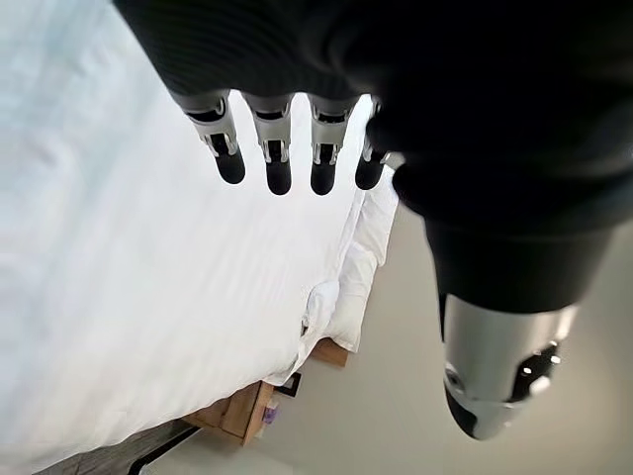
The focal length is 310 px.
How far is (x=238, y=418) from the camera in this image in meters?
1.283

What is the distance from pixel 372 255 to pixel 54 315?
49.02 inches

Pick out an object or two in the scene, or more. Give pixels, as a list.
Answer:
- duvet [149, 257]

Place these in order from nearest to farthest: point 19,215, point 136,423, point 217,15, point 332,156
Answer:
point 217,15
point 332,156
point 19,215
point 136,423

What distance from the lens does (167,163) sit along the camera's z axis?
286mm

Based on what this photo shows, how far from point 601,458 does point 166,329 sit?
1901 millimetres

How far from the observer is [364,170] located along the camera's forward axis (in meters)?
0.170

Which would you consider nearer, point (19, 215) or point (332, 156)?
point (332, 156)

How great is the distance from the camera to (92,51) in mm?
211

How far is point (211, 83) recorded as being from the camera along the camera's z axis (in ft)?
0.266

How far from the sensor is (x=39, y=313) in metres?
0.215

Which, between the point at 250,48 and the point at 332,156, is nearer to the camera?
the point at 250,48

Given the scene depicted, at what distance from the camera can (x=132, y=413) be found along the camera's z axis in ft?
1.093

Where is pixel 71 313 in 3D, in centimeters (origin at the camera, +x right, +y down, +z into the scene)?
(-19.2, 4.4, 23.7)

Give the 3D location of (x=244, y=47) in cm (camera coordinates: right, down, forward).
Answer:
(-1.7, -4.5, 6.7)

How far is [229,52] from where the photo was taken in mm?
70

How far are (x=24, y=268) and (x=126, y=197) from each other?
8.4cm

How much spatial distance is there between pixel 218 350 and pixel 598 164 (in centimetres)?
50.9
